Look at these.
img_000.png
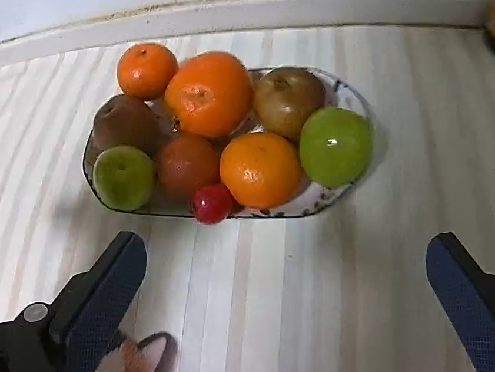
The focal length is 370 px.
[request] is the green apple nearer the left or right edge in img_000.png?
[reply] right
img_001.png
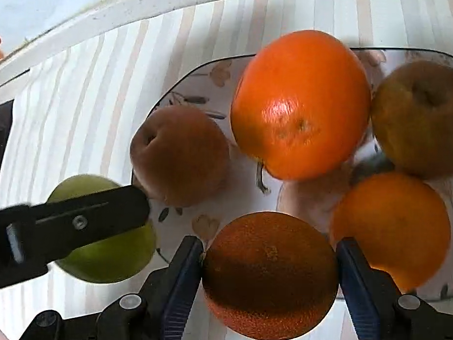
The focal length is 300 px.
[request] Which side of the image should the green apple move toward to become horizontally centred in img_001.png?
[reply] right
